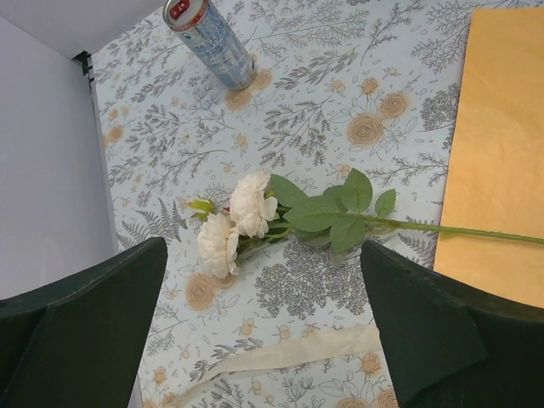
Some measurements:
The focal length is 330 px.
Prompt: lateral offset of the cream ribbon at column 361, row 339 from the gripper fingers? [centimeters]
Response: Right: 9.9 cm

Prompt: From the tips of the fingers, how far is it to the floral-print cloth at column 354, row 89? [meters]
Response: 0.312 m

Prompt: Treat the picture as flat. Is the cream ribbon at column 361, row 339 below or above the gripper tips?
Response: Below

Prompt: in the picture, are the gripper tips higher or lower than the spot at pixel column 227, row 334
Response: Higher

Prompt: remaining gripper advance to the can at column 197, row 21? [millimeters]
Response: 282 mm

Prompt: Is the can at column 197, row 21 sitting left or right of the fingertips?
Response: Left

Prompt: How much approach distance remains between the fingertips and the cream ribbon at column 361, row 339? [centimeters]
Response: 3.1 cm

